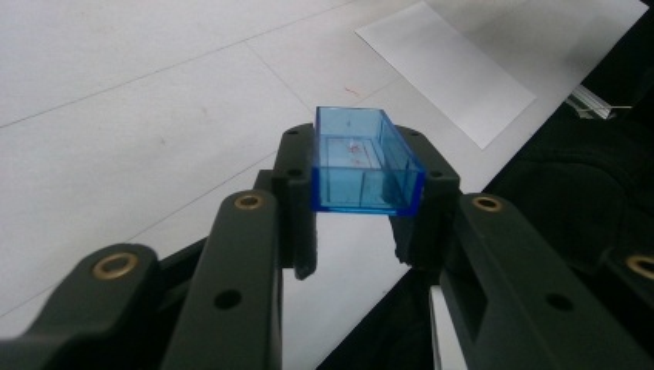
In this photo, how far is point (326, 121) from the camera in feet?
0.443

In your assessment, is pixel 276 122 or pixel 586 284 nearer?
pixel 586 284

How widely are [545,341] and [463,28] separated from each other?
1.174ft

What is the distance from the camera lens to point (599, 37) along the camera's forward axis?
1.323 ft

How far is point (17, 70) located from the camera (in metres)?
0.194

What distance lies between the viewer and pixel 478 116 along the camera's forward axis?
0.281m

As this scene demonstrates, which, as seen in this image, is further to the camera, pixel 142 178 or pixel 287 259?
pixel 142 178

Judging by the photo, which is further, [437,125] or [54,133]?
[437,125]

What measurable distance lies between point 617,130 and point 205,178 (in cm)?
39.9

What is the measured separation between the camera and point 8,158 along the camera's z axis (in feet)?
0.558

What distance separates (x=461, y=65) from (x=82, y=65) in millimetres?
296

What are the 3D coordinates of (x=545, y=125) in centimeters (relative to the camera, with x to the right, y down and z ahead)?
(21.5, -5.9, 32.8)

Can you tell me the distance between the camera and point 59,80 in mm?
197

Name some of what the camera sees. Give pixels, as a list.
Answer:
- clear blue box-shaped cap (363,158)

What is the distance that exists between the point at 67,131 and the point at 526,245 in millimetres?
223

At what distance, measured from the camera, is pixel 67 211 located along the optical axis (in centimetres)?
16.5

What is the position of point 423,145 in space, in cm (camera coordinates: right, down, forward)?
(3.1, -1.3, 10.7)

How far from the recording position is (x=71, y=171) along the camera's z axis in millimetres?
175
